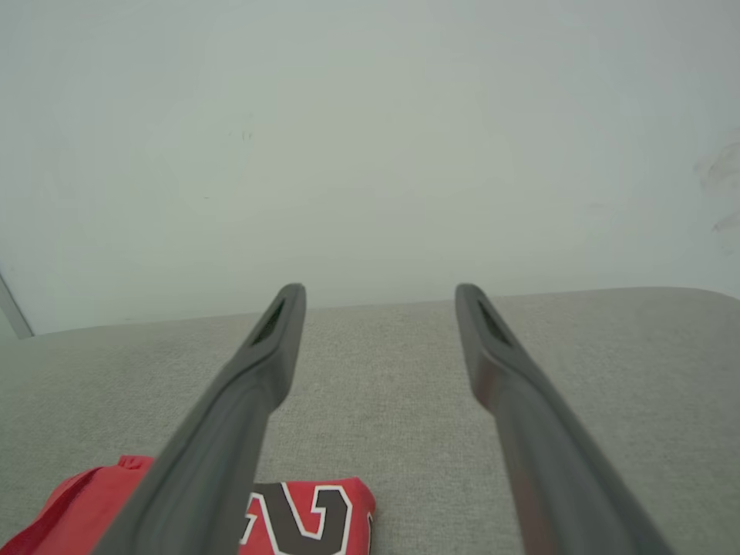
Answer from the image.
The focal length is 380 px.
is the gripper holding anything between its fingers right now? no, the fingers are open with nothing between them.
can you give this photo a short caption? open gripper over a grey fabric surface with red material
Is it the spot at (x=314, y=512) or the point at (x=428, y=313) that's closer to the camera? the spot at (x=314, y=512)
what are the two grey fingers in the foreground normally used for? they're used for grasping and picking up objects.
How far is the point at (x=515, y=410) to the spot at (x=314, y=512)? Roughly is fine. 7 in
